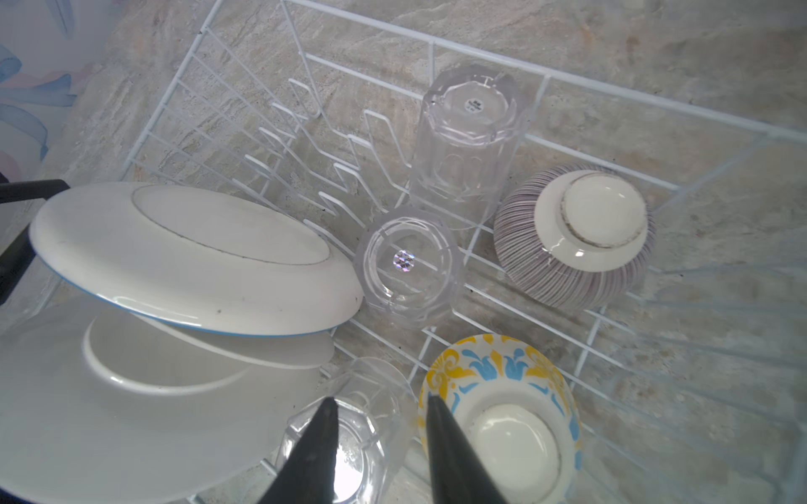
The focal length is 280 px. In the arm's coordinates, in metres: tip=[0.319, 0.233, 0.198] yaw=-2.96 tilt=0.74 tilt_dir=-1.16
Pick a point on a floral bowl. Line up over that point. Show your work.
Floral bowl: at (502, 371)
Going straight down, the gripper lands at: (418, 359)
Offset right in the image ≈ 0.063 m
Offset up in the image ≈ -0.001 m
Image right, in the arm's axes = (cos(yaw), sin(yaw)) = (cos(-2.96), sin(-2.96)) = (-0.984, -0.181)
Image up, in the arm's axes = (-sin(yaw), cos(yaw)) = (0.181, -0.984)
Move = offset right · image right + offset up · image up = 0.063 · (-0.984, -0.181) + (-0.001) · (0.181, -0.984) = (-0.062, -0.010) m
Goal = tip + move = (0.319, 0.233) + (-0.062, -0.010) = (0.257, 0.223) m
Length of the move = √((-0.062)² + (-0.010)²) = 0.063 m
Already lined up (within 0.02 m)? 0.063 ≥ 0.02, so no
